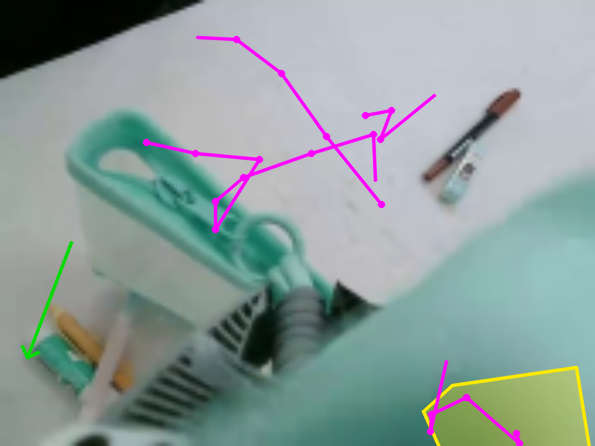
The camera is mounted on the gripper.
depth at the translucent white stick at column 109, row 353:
0.322 m
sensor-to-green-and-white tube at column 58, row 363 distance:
0.302 m
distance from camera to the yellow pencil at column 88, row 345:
0.321 m
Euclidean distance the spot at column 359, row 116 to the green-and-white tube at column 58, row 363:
0.334 m
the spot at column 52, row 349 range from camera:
0.307 m
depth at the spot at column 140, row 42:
0.438 m
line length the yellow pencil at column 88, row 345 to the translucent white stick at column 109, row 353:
0.017 m
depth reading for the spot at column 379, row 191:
0.391 m
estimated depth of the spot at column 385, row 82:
0.439 m
